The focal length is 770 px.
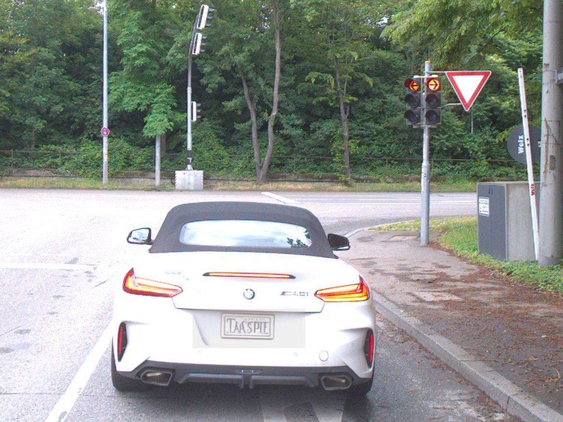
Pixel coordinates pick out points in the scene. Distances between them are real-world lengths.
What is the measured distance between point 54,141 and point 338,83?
15.8 meters

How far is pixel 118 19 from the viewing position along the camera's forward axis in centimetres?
3993

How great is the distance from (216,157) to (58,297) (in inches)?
1256

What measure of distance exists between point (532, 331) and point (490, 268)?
4.67 meters

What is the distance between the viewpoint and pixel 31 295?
9426 mm

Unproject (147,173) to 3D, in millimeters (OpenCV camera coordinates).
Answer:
(-7114, -1909, 40476)

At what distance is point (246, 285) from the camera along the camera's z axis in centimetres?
487

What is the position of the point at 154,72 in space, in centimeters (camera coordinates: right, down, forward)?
(-669, -695, 4004)

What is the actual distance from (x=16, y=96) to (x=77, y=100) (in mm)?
3351

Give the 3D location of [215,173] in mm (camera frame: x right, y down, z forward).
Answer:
(-3506, -1910, 40867)

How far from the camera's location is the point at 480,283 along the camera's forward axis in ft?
35.4

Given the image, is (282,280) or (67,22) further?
(67,22)

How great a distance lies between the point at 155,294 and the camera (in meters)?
4.94

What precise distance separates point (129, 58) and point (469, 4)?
2599cm

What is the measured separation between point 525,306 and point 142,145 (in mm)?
35607

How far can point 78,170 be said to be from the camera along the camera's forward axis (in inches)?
1580

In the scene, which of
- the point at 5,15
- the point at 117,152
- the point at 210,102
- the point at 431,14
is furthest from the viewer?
the point at 210,102

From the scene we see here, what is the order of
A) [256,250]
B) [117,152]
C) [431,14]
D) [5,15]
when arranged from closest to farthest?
[256,250] < [431,14] < [5,15] < [117,152]

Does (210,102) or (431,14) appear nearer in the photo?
(431,14)

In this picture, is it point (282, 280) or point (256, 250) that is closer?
point (282, 280)

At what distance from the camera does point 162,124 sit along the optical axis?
3881 cm

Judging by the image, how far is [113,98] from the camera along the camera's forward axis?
3995 centimetres

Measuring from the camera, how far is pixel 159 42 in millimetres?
40768
